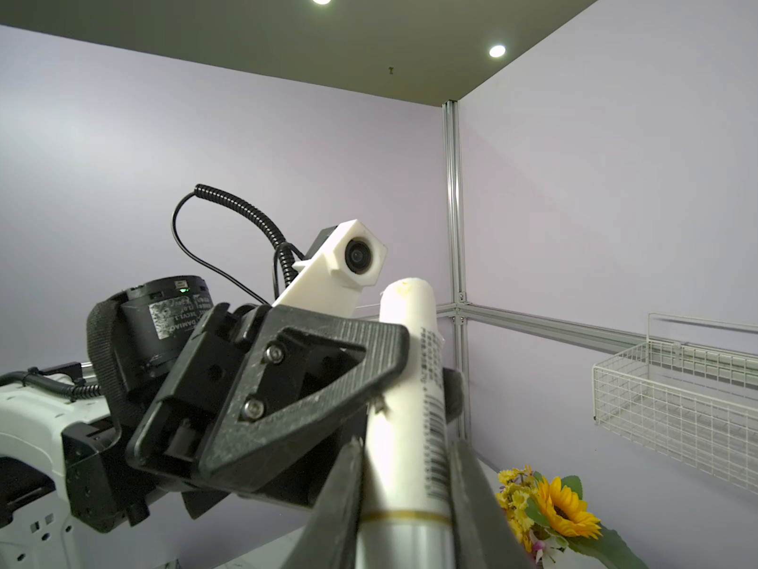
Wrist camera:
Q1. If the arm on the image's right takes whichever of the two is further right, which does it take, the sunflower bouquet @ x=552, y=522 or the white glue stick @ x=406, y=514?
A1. the sunflower bouquet

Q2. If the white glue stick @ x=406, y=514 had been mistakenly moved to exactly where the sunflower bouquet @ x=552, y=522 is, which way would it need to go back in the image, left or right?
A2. left

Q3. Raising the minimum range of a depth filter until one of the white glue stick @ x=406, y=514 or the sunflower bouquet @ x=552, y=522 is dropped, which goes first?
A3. the white glue stick

